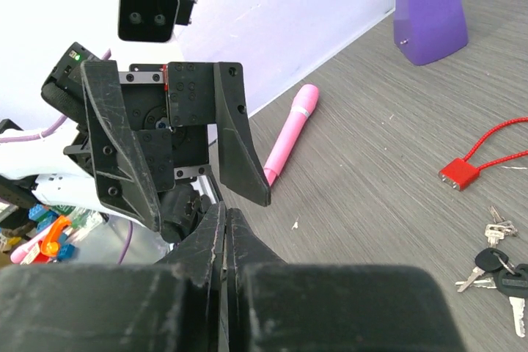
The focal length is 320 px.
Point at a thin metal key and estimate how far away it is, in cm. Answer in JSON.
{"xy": [488, 263], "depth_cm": 34.5}
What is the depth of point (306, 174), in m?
0.56
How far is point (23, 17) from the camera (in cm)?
56.3
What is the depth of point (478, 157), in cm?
42.1
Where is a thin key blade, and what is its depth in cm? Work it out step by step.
Position in the image: (518, 302)
Endpoints: (517, 298), (517, 334)
Apparent size = 334 - 298 = 36 px
Real size ≈ 3.4 cm
Depth = focal length × real size / apparent size = 320 × 3.4 / 36 = 30.2 cm
